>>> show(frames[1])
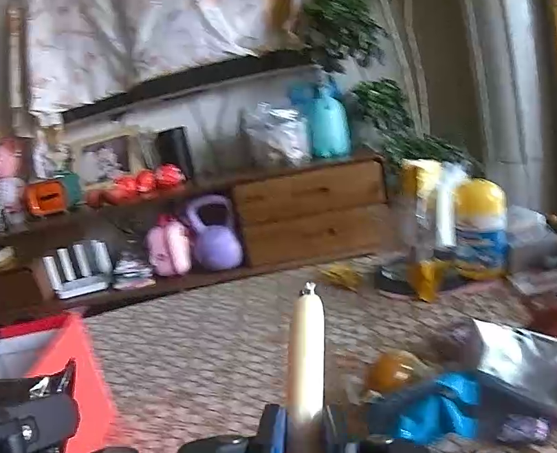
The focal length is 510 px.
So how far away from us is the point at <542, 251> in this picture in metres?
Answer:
About 0.52 m.
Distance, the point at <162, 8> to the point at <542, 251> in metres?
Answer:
About 1.59 m.
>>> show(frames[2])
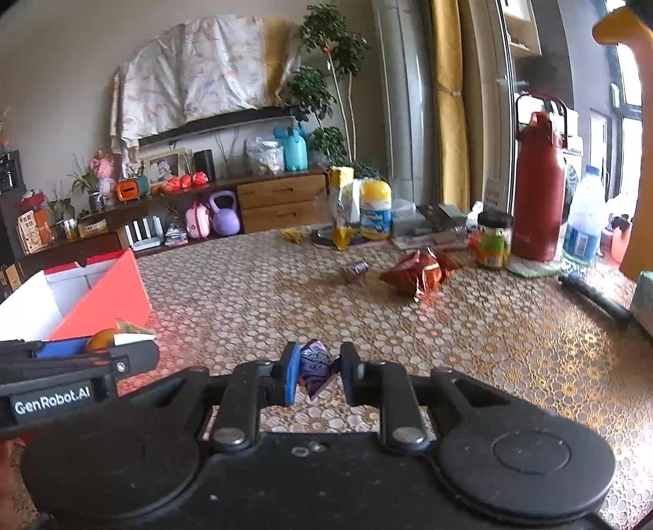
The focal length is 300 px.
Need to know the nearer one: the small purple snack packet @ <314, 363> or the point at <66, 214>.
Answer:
The small purple snack packet @ <314, 363>.
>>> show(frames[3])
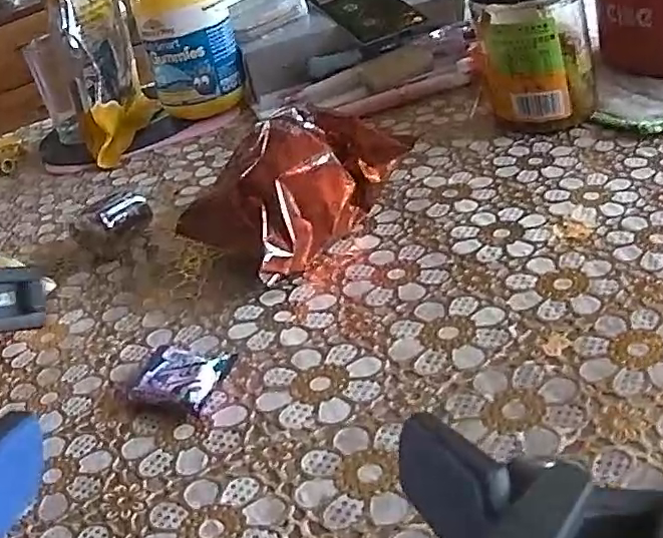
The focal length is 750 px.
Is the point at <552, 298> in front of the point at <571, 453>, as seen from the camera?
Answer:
No.
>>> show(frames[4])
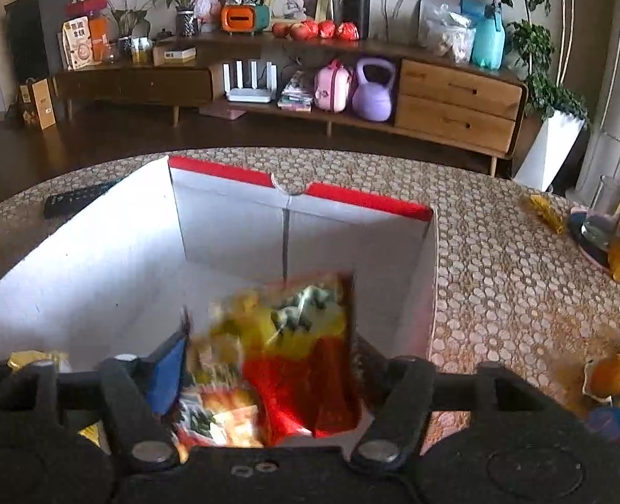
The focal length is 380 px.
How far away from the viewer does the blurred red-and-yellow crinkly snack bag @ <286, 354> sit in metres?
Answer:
About 0.12 m.
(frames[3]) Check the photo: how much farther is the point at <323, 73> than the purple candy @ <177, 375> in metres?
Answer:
About 0.23 m.
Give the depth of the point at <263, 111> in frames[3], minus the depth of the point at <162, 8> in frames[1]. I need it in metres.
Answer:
-1.22 m.
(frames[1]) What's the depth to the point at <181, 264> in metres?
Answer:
About 1.76 m.
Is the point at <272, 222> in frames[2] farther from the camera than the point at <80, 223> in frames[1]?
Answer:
No.
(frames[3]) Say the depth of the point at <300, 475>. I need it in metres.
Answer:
About 0.21 m.
